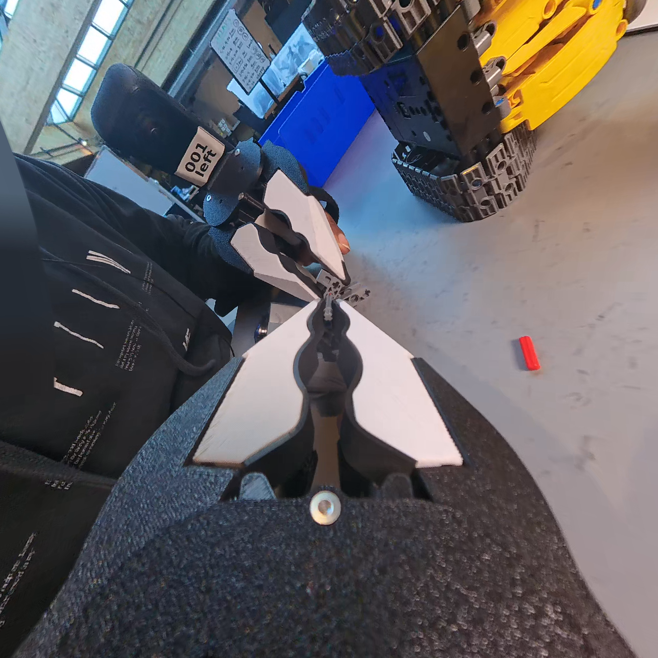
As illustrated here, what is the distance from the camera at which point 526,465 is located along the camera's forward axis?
4.20 inches

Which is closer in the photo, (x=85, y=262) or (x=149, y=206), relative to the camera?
(x=85, y=262)

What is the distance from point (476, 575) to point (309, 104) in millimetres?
540

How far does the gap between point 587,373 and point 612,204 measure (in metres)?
0.092

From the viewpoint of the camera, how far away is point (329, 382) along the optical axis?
178mm

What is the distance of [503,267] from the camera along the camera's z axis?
0.522ft

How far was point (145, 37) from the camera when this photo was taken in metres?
4.727

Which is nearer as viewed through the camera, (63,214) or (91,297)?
(91,297)

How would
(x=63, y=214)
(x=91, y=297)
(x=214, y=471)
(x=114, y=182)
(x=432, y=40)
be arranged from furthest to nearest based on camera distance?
(x=114, y=182) → (x=63, y=214) → (x=91, y=297) → (x=432, y=40) → (x=214, y=471)

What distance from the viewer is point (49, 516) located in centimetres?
15.6

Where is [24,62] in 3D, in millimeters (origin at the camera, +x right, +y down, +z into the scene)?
(-3743, -3283, 3397)

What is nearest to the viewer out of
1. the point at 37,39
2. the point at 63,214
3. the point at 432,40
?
the point at 432,40

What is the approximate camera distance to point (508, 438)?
0.115 metres

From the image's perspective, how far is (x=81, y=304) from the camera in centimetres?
23.5

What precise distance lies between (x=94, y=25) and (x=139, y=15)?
73.7 cm

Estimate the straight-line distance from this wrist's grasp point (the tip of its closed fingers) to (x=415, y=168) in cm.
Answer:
13.7

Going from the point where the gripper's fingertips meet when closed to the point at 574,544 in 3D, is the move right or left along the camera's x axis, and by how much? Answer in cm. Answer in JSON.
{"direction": "right", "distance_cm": 7.9}

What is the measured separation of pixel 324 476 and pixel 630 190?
218 millimetres

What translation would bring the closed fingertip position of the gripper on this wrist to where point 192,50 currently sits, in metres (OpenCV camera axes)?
(-2.442, -4.952, 4.771)

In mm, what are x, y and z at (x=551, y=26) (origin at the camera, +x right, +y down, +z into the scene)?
(111, -151, 138)

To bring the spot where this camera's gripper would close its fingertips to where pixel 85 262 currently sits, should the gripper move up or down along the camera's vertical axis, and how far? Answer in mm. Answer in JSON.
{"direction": "up", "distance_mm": 48}

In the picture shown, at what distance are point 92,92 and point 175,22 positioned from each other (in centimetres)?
191.2

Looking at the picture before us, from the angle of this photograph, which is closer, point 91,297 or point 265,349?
point 265,349

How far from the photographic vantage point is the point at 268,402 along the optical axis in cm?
7.8

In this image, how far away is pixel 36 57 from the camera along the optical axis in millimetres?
3398

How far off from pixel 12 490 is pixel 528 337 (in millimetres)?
276

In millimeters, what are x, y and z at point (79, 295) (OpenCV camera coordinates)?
(-215, -29, 238)
